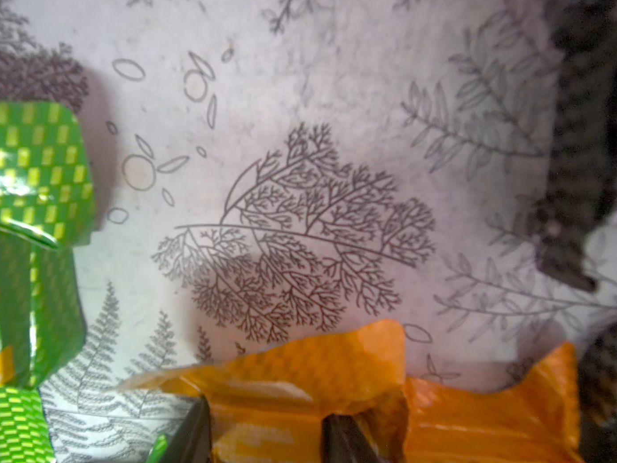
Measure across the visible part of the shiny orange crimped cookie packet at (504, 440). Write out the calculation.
Actual size ≈ 4.2 cm
Opposite edges: (404, 453), (578, 432)
Size in the image = √((578 - 404)² + (453 - 432)²) = 175 px
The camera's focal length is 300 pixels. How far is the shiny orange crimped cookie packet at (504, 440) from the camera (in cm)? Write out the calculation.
Depth = focal length · actual size / size in the image = 300 · 4.2 / 175 = 7.2 cm
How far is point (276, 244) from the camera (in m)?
0.083
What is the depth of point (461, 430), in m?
0.080
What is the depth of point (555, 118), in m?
0.064
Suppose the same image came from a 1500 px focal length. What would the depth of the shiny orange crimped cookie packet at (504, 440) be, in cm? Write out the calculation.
Depth = focal length · actual size / size in the image = 1500 · 4.2 / 175 = 36.0 cm
